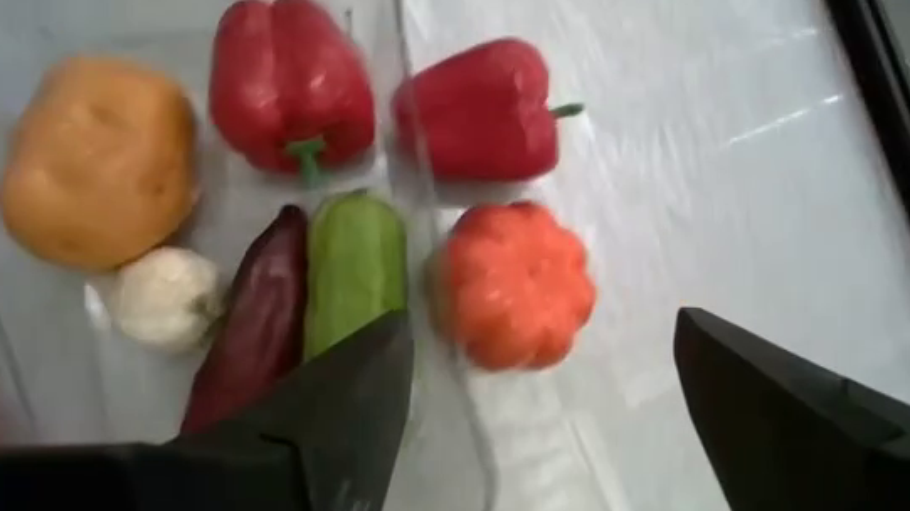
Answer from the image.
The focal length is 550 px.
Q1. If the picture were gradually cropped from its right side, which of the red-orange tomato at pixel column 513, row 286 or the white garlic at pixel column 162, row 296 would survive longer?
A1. the white garlic

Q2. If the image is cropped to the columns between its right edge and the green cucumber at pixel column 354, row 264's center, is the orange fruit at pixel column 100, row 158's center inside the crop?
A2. no

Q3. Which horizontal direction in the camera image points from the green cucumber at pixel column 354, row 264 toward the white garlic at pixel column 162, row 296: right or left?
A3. left

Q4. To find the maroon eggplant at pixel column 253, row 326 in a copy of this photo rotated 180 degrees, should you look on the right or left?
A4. right

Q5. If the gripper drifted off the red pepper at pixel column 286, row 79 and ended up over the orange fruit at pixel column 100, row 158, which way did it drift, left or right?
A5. left

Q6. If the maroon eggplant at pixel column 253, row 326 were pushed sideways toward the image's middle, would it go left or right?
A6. right

